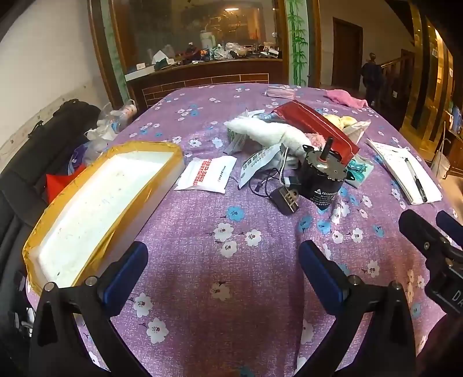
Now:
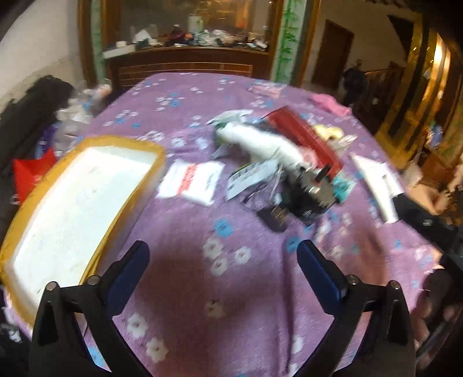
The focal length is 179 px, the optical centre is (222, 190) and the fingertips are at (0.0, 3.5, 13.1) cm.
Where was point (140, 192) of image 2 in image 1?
[155, 184]
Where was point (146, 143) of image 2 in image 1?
[164, 144]
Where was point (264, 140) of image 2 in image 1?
[271, 127]
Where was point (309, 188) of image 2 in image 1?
[315, 166]
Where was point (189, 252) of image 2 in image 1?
[200, 236]
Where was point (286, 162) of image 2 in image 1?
[293, 146]
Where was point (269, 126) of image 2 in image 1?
[280, 119]
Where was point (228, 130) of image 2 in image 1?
[235, 123]
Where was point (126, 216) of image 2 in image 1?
[141, 206]
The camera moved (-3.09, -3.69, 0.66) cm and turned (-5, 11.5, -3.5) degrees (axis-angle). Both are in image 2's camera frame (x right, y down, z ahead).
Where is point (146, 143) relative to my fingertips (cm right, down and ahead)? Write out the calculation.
Match in image 1: (164, 144)
Lens distortion: small
With the camera's turn undone = (164, 144) rotated by (5, -11.5, 3.5) degrees = (122, 117)
Parallax in y = 117 - 143 = -26 px
Pixels from centre = 117 - 190 = -73 px
Depth = (focal length * move down - pixels from centre * move ahead) / parallax = (179 * (-3.69) - (-73) * 0.66) / (-26) = (-660.51 - (-48.18)) / (-26) = -612.33 / (-26) = 23.6 cm
Right of the camera ≈ -11.0 cm
Down from the camera ≈ -6.7 cm
From the fingertips = (right, down, depth) - fingertips = (-11.0, -6.7, 23.6) - (0.0, 3.5, 13.1) = (-11.0, -10.2, 10.5) cm
Between the fingers? no
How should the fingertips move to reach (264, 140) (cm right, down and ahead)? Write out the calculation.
Match in image 1: (271, 127)
Lens distortion: small
With the camera's turn undone = (271, 127) rotated by (5, -11.5, 3.5) degrees = (239, 114)
Parallax in y = 114 - 140 = -26 px
Pixels from centre = 114 - 190 = -76 px
Depth = (focal length * move down - pixels from centre * move ahead) / parallax = (179 * (-3.69) - (-76) * 0.66) / (-26) = (-660.51 - (-50.16)) / (-26) = -610.35 / (-26) = 23.5 cm
Right of the camera ≈ 5.8 cm
Down from the camera ≈ -6.8 cm
From the fingertips = (right, down, depth) - fingertips = (5.8, -6.8, 23.5) - (0.0, 3.5, 13.1) = (5.8, -10.3, 10.4) cm
Between the fingers? no
